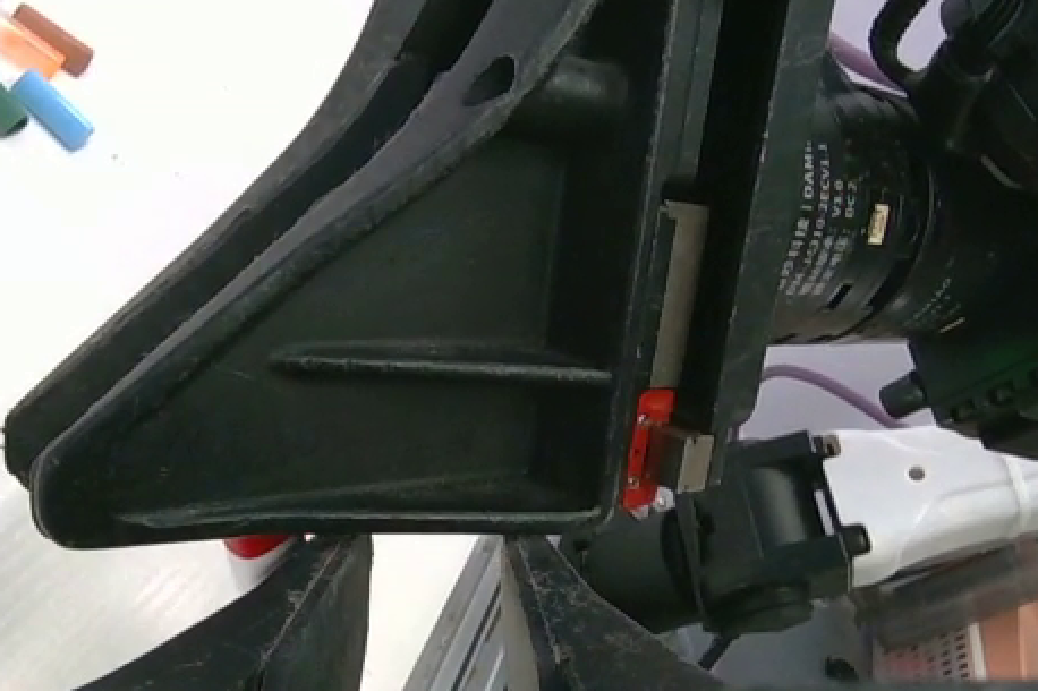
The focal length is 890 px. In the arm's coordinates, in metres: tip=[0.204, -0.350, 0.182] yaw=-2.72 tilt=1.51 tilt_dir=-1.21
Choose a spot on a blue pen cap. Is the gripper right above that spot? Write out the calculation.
Blue pen cap: at (35, 91)
Spot straight below the gripper: (431, 535)
Offset right in the image ≈ -0.059 m
Offset up in the image ≈ 0.229 m
Image right, in the arm's axes = (cos(yaw), sin(yaw)) = (cos(-2.72), sin(-2.72)) = (-0.912, -0.409)
Image up, in the arm's axes = (-sin(yaw), cos(yaw)) = (0.409, -0.912)
Move = offset right × image right + offset up × image up = -0.059 × (-0.912, -0.409) + 0.229 × (0.409, -0.912) = (0.147, -0.185) m
Target = tip + move = (0.204, -0.350) + (0.147, -0.185) = (0.351, -0.535) m
Distance to move = √(0.147² + (-0.185)²) = 0.236 m
Lined up (within 0.02 m)? 0.236 ≥ 0.02, so no
